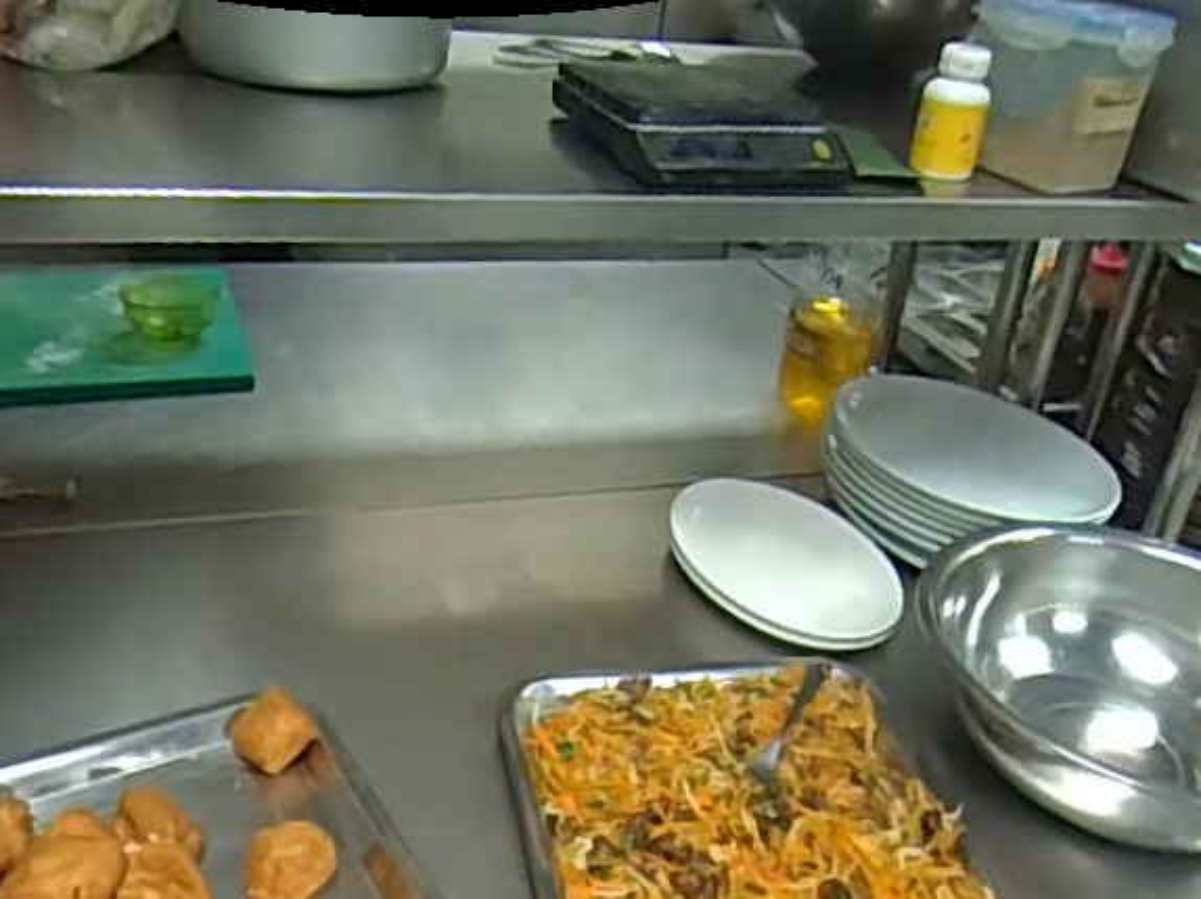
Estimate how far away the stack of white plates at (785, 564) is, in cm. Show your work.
Opposite edges: (669, 508), (899, 623)
True size ≈ 23.8 cm
Apparent size = √((899 - 669)² + (623 - 508)²) = 257 px
Focal length ≈ 1190 px
Distance from the camera = focal length · true size / apparent size = 1190 · 23.8 / 257 = 110.2 cm
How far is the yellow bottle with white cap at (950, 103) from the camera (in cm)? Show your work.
Opposite edges: (967, 42), (938, 180)
True size ≈ 10.5 cm
Apparent size = √((967 - 938)² + (180 - 42)²) = 141 px
Distance from the camera = focal length · true size / apparent size = 1190 · 10.5 / 141 = 88.6 cm
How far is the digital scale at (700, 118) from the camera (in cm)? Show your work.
Opposite edges: (574, 126), (830, 126)
True size ≈ 19.1 cm
Apparent size = 830 - 574 = 256 px
Distance from the camera = focal length · true size / apparent size = 1190 · 19.1 / 256 = 88.8 cm
